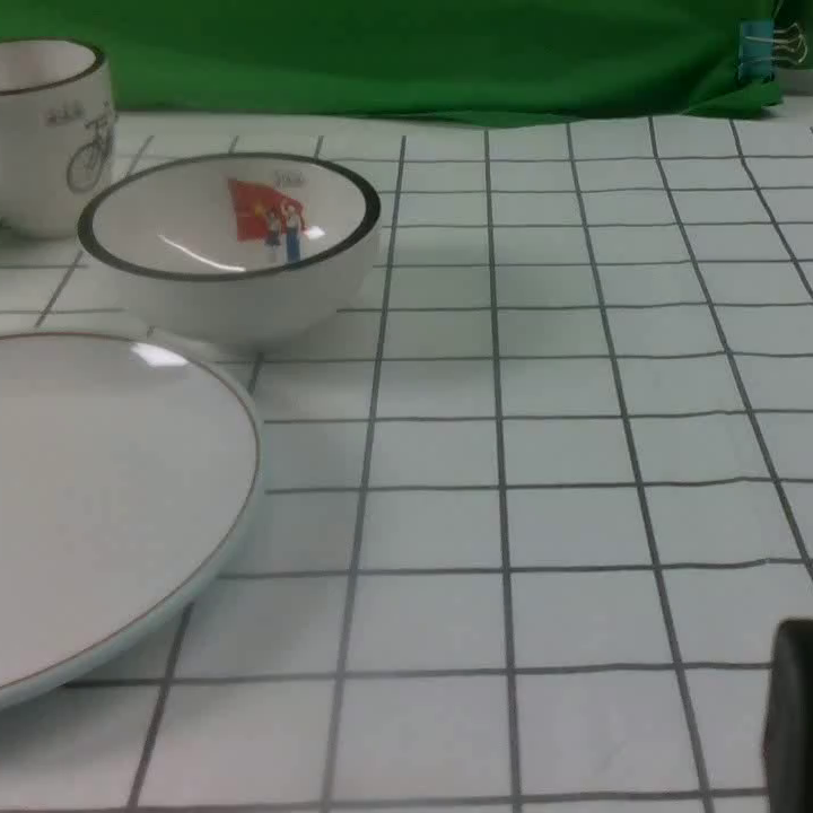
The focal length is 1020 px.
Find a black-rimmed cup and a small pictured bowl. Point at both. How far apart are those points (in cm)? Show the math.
Black-rimmed cup: at (24, 136), depth ≈ 46.3 cm
Small pictured bowl: at (233, 248), depth ≈ 45.0 cm
Gap in the image plane ≈ 11.1 cm
Depth gap = 46.3 − 45.0 = 1.3 cm
Straight-line distance = √(gap in the image plane² + depth gap²) = √(11.1² + 1.3²) = 11.2 cm
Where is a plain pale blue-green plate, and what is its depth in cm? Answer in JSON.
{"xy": [8, 509], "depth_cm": 34.0}
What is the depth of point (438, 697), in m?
0.292
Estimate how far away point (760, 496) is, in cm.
36.7
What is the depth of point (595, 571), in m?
0.334
